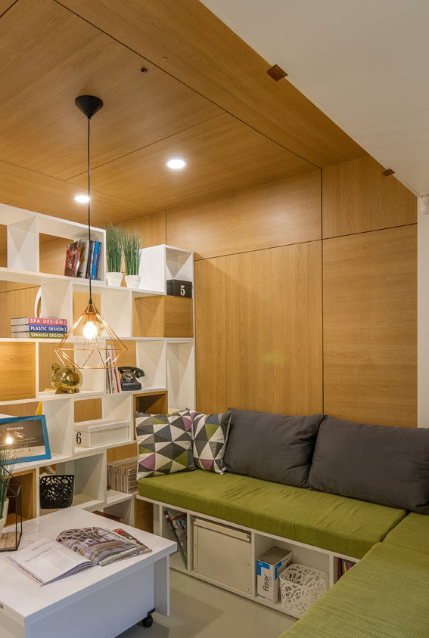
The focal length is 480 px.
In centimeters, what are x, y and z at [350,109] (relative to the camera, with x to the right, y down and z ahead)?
(47, -73, 175)

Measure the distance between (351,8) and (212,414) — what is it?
2893mm

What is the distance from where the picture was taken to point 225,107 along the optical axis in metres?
2.53

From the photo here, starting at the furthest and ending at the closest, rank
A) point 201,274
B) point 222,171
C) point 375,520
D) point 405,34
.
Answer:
point 201,274 > point 222,171 > point 375,520 > point 405,34

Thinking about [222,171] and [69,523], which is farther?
[222,171]

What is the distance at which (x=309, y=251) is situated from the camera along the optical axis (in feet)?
11.4

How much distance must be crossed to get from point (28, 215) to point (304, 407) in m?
2.22

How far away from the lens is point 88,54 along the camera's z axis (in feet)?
6.75

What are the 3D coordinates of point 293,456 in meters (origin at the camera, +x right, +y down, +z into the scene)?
(0.51, 0.89, 3.13)

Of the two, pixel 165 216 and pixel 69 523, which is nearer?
pixel 69 523

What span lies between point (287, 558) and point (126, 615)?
3.23 ft

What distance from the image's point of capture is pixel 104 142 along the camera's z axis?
9.57ft

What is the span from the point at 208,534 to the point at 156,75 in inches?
101

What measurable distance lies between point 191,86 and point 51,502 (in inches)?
97.7

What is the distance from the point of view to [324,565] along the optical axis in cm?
275

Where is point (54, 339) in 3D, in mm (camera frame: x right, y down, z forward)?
(-972, 127, 2855)

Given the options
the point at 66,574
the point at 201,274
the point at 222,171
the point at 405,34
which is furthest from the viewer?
the point at 201,274

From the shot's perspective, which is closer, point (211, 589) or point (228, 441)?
point (211, 589)

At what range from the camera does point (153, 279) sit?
400 cm

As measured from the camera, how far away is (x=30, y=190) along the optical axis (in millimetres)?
3833

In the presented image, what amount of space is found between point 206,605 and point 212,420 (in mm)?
1185

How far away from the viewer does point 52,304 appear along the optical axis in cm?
308

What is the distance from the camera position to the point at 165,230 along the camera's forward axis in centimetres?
436
